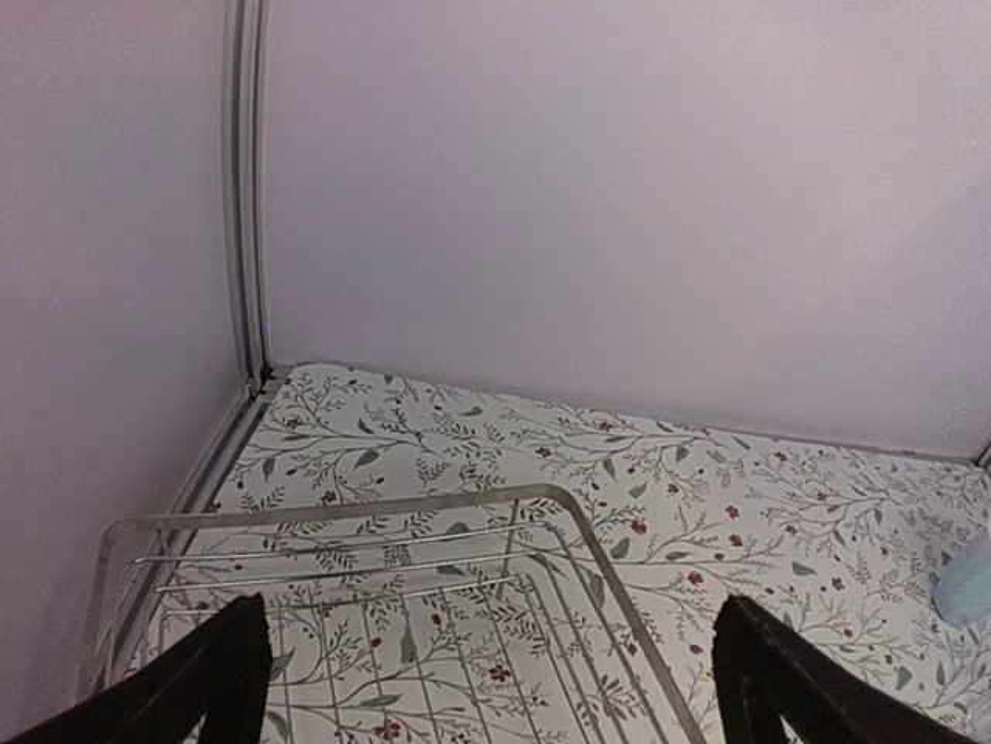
how far do the fingers have to go forward to get to the dish rack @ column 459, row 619
Measure in centimeters.
Answer:
18.9cm
To get my fingers lined up with the dish rack, which way and how far do I move sideways? Measure in centimeters.
Answer:
2.5cm to the left
